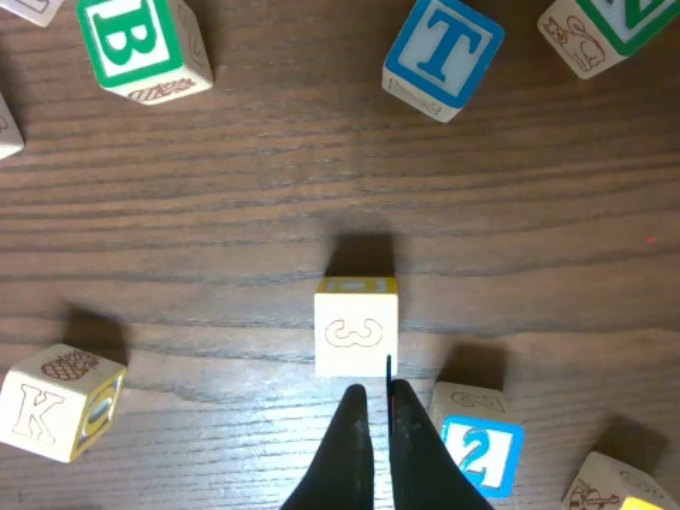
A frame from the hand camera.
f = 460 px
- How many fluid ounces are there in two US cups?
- 16 US fluid ounces
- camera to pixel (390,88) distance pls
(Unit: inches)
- about 6.7 inches
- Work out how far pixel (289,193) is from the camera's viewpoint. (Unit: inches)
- about 7.3 inches
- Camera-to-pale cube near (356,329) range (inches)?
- about 6.3 inches
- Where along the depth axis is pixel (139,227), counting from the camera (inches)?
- about 7.6 inches
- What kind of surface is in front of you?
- A dark brown wood-grain surface
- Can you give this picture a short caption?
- Gripper above scattered alphabet blocks
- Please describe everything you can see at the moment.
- I'm looking down at several toy blocks spread out over a dark brown surface with visible wood grain. They have letters, numbers and small pictures on their faces, some with green, blue or yellow borders. The dark tips of my gripper reach in from the bottom, close to a block near the middle.
